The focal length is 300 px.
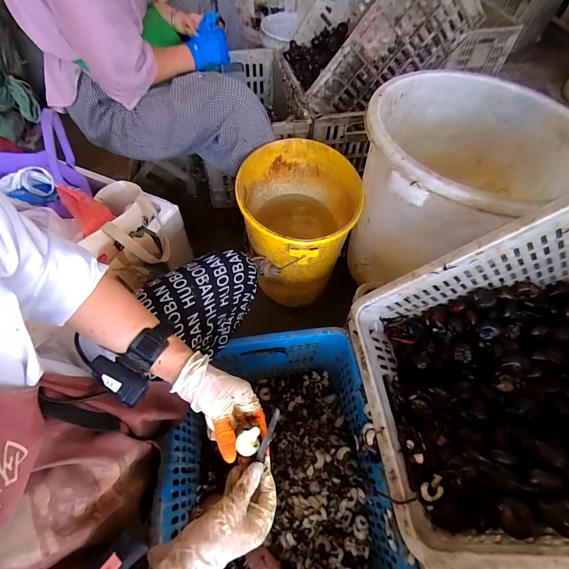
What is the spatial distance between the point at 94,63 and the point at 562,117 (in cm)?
105.6

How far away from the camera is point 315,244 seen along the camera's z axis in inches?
24.41

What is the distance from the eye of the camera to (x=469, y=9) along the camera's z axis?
2.223 feet

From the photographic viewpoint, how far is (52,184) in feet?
2.663

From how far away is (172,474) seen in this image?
0.464 metres

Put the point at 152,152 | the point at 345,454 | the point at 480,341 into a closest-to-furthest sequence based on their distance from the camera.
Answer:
the point at 480,341, the point at 345,454, the point at 152,152

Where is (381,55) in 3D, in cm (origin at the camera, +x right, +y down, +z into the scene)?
(24.5, -57.2, 75.8)

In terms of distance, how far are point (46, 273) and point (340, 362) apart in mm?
503

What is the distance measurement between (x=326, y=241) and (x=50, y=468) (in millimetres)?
526

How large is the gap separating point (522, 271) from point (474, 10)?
637mm

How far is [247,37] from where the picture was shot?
4.614 ft

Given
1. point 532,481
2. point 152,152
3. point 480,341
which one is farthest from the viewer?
point 152,152

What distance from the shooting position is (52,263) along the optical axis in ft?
1.053

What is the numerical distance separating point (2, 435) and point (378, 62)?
0.979 metres

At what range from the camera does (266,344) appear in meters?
0.552

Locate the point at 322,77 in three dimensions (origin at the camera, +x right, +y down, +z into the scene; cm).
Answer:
(10.0, -53.0, 78.1)

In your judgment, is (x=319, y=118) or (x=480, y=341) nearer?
(x=480, y=341)

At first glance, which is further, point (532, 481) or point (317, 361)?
point (317, 361)

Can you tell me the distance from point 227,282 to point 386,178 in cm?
35.2

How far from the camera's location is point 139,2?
81.0 cm

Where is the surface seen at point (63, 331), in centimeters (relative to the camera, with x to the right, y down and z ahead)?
(-31.2, 6.7, 43.6)

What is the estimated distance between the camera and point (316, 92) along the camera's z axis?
0.841 metres

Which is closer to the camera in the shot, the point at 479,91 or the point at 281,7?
the point at 479,91
